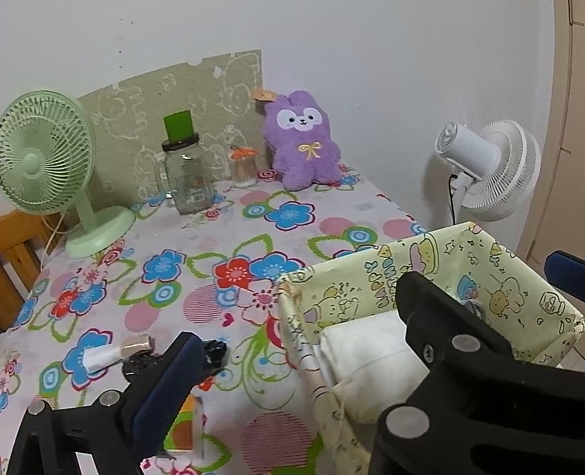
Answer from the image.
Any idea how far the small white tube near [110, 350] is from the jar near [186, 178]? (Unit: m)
0.330 meters.
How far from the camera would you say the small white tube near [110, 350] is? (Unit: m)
0.269 meters.
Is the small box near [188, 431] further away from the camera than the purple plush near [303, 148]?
No.
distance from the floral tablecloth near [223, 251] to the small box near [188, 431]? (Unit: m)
0.274 meters.
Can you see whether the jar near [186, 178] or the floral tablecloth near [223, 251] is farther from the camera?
The jar.
